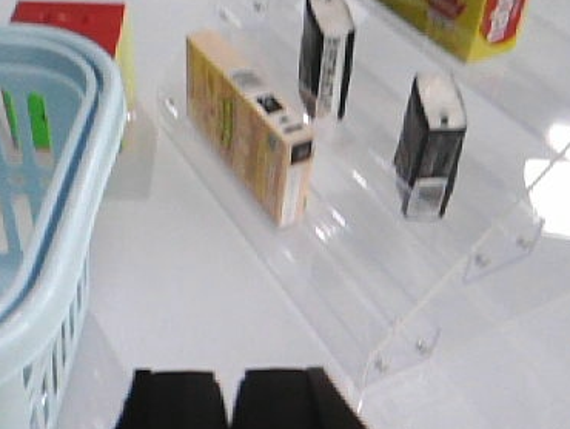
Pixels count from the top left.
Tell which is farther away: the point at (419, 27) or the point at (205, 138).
the point at (205, 138)

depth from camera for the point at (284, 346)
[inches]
around 19.3 inches

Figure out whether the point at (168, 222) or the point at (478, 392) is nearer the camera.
the point at (478, 392)

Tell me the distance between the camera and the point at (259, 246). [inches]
around 21.6 inches

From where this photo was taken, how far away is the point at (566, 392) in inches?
around 19.2 inches

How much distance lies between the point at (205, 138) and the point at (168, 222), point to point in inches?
around 3.7 inches

